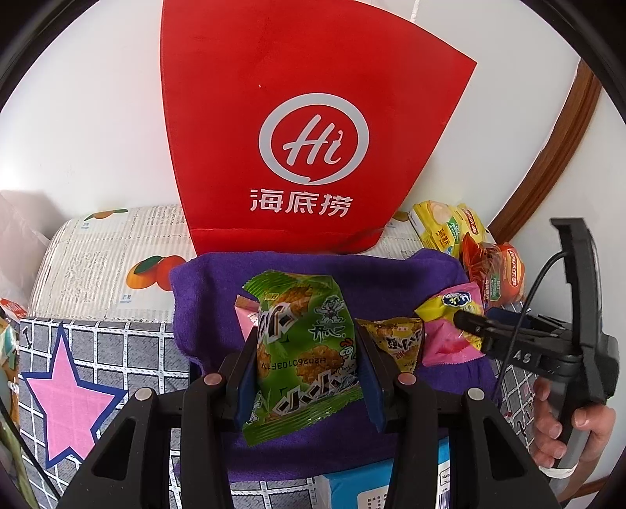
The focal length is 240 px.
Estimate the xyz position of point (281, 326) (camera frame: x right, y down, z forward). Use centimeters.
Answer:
(-1.1, 2.1, 9.2)

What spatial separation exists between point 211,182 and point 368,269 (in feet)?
0.62

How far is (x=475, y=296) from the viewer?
0.23m

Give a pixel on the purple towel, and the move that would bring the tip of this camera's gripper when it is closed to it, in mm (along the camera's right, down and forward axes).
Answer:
[391, 282], offset (101, -22, 151)

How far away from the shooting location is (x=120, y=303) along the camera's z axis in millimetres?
210

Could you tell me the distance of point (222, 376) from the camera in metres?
0.08

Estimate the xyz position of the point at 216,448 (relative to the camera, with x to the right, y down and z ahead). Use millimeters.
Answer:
(-24, 46, 47)

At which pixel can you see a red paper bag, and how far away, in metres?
[309, 129], 0.152 metres

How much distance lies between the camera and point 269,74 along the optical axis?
0.11 m

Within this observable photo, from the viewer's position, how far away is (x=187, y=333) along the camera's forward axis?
0.18 m

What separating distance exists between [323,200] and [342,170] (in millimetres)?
37

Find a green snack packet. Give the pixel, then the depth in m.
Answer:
(303, 345), 0.092 m

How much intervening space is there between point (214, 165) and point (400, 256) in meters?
0.28

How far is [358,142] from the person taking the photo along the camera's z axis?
0.17 m

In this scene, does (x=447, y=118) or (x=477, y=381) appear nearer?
(x=447, y=118)

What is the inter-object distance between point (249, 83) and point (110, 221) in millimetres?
300

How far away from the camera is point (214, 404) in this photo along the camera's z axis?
66 mm

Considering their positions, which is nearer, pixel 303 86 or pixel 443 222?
pixel 303 86

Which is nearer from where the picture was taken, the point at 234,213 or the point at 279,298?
the point at 279,298

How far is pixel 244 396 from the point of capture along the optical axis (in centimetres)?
7.4
